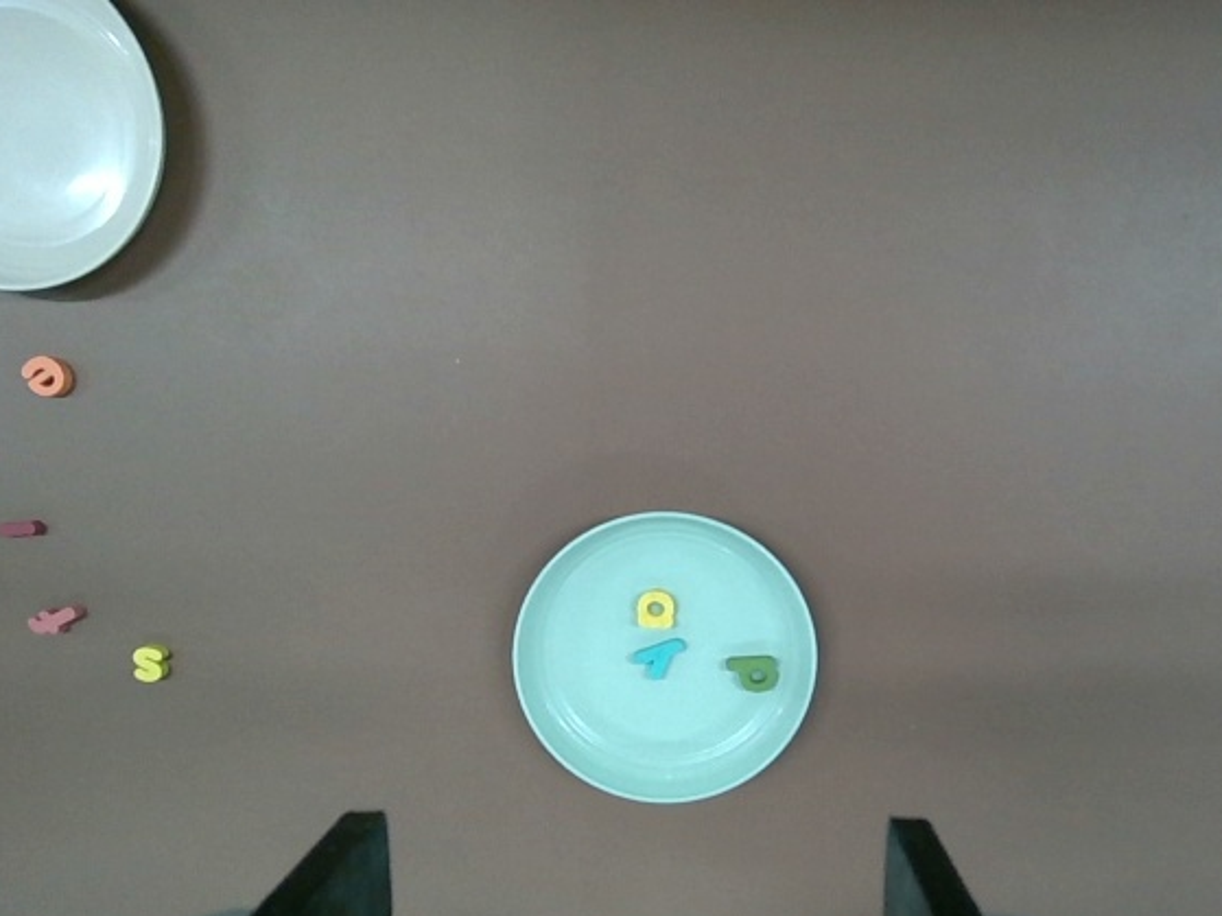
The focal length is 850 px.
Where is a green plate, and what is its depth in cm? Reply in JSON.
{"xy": [663, 656], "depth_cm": 57.0}
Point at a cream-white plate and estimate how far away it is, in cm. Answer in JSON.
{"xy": [79, 125], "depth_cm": 52.0}
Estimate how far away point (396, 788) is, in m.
0.596
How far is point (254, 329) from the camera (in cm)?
54.6
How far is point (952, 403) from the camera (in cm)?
54.9
